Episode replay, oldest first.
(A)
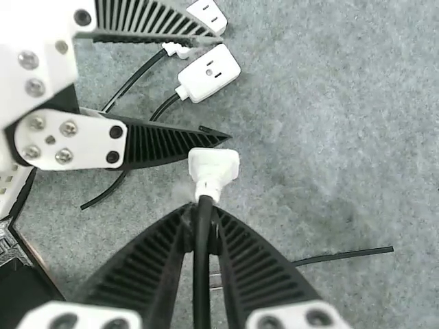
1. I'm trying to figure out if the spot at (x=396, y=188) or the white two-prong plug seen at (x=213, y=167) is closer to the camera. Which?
The white two-prong plug seen at (x=213, y=167), I think.
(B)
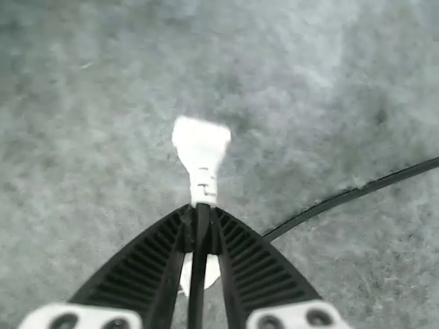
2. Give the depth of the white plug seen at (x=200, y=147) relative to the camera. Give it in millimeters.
143 mm, roughly.
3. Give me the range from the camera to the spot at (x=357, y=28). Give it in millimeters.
It's roughly 151 mm from the lens.
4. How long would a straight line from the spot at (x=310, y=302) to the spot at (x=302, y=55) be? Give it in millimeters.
~117 mm
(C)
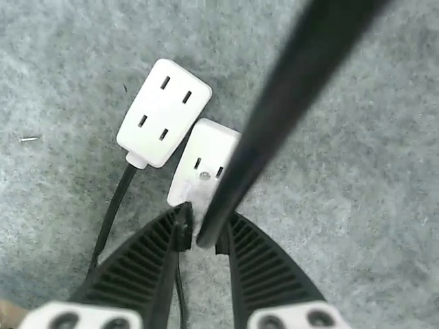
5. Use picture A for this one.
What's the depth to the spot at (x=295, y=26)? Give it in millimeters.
Roughly 285 mm.
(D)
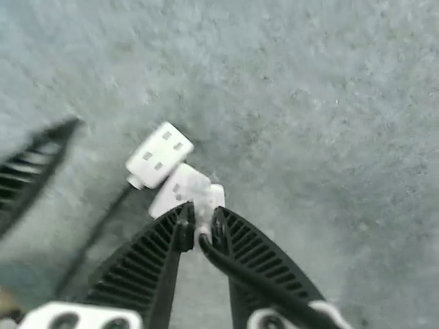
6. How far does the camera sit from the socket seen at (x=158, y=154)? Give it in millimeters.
About 244 mm from the camera.
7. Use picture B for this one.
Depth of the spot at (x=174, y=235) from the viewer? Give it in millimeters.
About 112 mm.
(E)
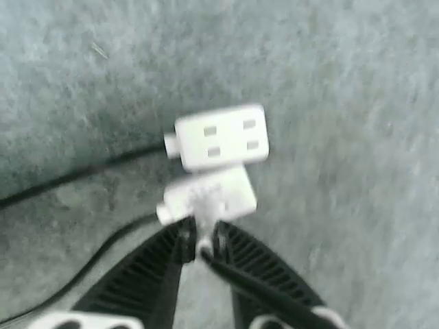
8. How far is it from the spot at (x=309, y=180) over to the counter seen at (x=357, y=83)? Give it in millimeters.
About 66 mm apart.
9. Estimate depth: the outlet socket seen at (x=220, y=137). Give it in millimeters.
It's 171 mm away.
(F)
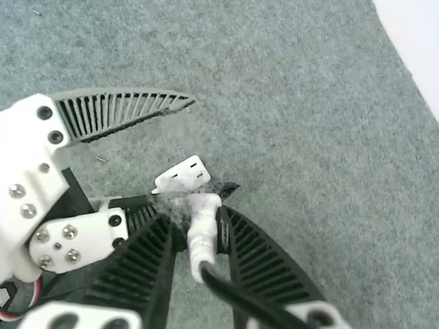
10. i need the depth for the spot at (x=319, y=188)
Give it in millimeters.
The spot at (x=319, y=188) sits about 340 mm away.
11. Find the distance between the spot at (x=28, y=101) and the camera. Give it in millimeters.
Close to 133 mm.
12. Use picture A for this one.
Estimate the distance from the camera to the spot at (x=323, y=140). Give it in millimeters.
I'd estimate 297 mm.
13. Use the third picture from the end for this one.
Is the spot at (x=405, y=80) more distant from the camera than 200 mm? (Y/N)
Y
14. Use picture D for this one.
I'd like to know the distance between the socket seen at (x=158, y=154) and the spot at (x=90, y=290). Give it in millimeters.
About 165 mm.
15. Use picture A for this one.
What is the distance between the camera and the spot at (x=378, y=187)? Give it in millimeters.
Maybe 305 mm.
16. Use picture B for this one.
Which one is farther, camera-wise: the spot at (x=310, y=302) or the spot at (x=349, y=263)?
The spot at (x=349, y=263) is farther.
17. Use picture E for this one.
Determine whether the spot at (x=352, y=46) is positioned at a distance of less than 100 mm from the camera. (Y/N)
N
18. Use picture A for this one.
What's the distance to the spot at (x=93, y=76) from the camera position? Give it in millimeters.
Around 269 mm.
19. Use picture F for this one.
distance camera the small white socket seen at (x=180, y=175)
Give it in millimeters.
Roughly 301 mm from the viewpoint.
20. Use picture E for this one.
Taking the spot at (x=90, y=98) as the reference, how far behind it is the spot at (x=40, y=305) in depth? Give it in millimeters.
My estimate is 33 mm.
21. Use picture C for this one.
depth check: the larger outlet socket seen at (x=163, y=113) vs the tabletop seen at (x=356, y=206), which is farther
Looks like the tabletop.
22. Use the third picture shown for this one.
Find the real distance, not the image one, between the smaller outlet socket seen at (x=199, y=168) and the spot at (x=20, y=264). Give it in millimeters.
Around 141 mm.
